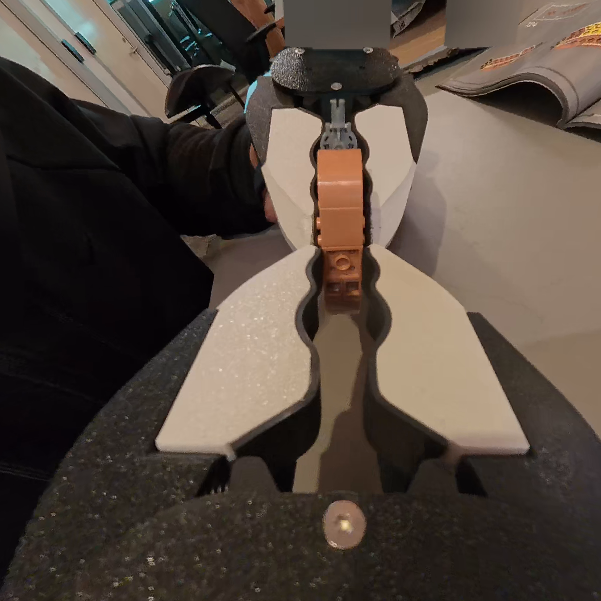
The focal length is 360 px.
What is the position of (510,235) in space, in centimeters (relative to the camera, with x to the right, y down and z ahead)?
(12.8, -4.0, 19.9)

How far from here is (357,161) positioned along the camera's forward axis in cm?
12.3

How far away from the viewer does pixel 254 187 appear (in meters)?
0.309

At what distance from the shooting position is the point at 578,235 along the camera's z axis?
175 mm

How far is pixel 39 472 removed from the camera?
20.7 cm

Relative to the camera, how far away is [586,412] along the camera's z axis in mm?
136

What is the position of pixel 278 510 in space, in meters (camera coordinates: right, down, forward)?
(-0.002, 0.029, 0.054)

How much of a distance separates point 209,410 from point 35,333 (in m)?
0.201

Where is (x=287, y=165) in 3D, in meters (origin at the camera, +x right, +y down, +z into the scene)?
(-0.004, -0.063, 0.165)

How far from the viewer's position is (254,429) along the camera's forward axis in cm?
6.9

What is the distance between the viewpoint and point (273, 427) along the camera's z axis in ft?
0.226

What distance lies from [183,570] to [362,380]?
0.166 metres

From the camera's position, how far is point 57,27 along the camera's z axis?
107.25 inches

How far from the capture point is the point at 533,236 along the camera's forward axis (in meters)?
0.190
